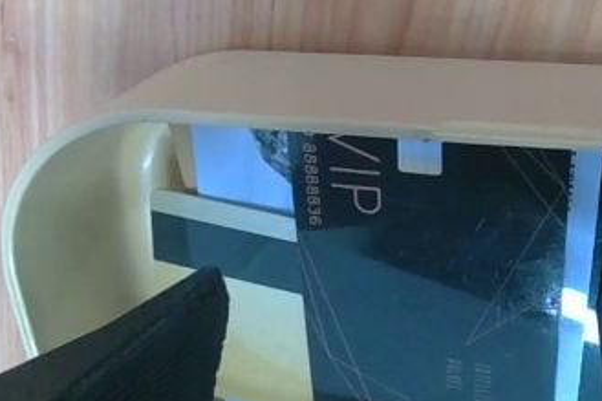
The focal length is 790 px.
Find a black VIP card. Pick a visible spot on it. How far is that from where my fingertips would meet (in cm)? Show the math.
Where the fingertips would meet: pixel (412, 279), depth ≈ 14.9 cm
Black VIP card: pixel (432, 246), depth ≈ 15.5 cm
Ahead = object depth − fingertip depth = 15.5 − 14.9 = 0.6 cm
Right of the fingertips ≈ 0.4 cm
Down from the fingertips ≈ -0.6 cm
Distance = √(ahead² + right² + down²) = √(0.6² + 0.4² + (-0.6)²) = 0.9 cm
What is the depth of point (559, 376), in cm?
16.4
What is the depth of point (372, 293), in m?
0.162
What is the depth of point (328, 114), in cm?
12.6
